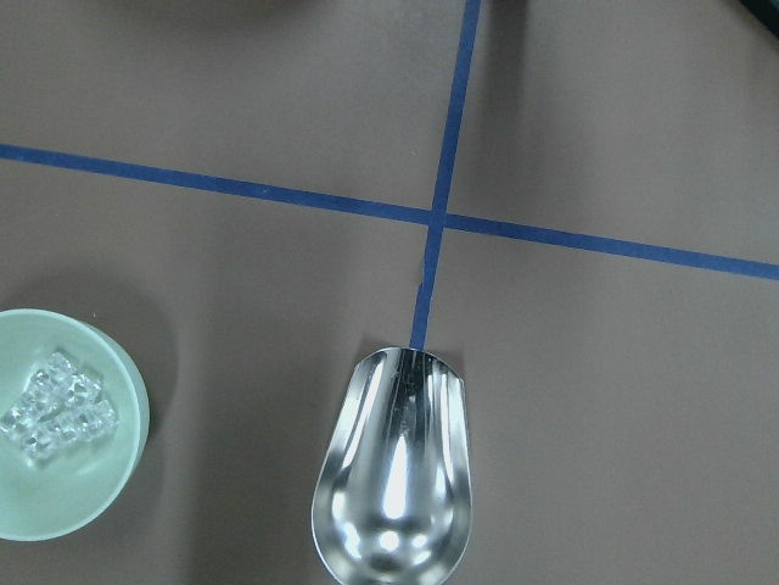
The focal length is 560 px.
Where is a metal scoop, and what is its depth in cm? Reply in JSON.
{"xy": [391, 511], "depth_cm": 35.3}
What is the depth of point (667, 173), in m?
0.38
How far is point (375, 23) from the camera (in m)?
0.38
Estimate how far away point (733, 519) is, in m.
0.38
